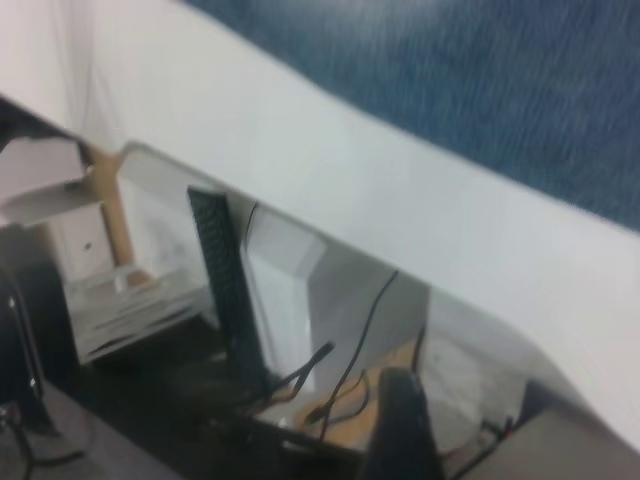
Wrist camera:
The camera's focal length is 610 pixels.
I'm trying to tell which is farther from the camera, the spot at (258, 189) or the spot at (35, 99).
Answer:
the spot at (35, 99)
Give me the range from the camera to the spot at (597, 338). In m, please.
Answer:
0.195 metres
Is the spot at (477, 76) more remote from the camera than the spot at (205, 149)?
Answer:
no
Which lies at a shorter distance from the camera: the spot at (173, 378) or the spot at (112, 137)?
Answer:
the spot at (112, 137)
